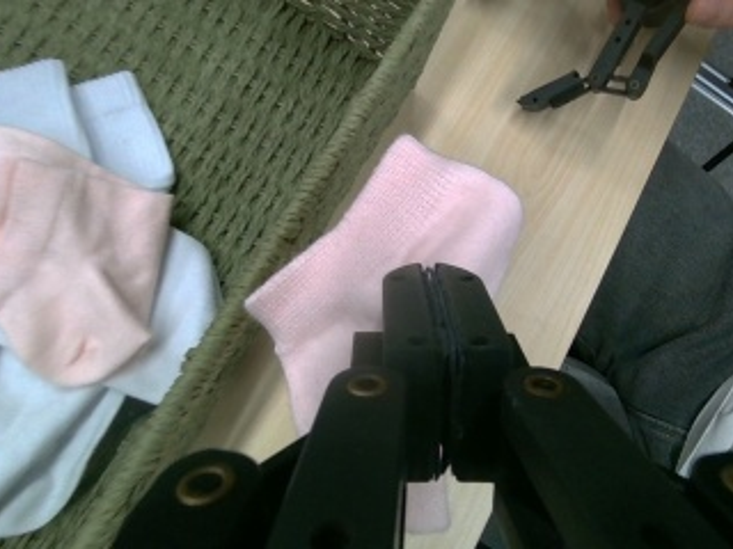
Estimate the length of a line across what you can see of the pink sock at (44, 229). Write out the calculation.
True size ≈ 8.2 cm
Endpoints: (0, 326), (78, 155)
Size in pixels = √((78 - 0)² + (326 - 155)²) = 188 px
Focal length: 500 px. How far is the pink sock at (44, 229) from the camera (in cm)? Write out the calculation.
Distance = focal length · true size / size in pixels = 500 · 8.2 / 188 = 21.8 cm
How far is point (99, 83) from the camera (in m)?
0.257
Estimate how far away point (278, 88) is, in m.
0.290
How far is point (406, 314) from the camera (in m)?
0.092
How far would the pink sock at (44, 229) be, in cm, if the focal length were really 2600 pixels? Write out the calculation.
Distance = focal length · true size / size in pixels = 2600 · 8.2 / 188 = 113.4 cm
